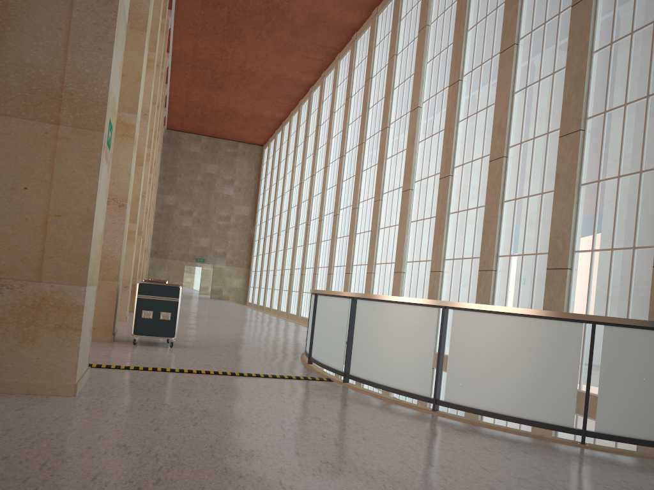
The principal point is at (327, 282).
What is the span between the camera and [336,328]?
11.5 meters

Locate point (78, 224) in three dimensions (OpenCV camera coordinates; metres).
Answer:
(-3.27, -0.75, 7.44)

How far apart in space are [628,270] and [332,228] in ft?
73.8

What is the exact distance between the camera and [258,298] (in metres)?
55.3

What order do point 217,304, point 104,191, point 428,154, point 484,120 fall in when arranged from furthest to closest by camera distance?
1. point 217,304
2. point 428,154
3. point 484,120
4. point 104,191

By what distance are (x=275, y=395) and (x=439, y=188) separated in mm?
14148

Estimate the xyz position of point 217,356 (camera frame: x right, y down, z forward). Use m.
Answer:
(-2.51, 1.72, 12.94)

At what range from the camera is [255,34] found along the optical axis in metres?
35.0

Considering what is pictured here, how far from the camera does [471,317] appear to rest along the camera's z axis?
8620 mm

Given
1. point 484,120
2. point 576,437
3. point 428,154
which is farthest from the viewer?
point 428,154

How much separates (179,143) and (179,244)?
1063 cm

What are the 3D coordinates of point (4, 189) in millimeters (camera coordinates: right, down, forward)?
(-4121, -1178, 7214)

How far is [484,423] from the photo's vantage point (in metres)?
8.29

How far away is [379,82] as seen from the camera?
95.0 feet

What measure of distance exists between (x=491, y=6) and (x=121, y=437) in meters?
19.0

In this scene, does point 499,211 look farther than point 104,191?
Yes

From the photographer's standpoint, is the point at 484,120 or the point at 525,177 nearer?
the point at 525,177

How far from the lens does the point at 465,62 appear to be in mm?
20509

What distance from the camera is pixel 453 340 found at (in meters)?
8.80

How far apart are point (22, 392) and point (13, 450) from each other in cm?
247

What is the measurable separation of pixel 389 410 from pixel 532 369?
2.20m

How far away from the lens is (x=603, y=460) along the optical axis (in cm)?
690

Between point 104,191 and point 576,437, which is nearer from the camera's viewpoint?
point 104,191
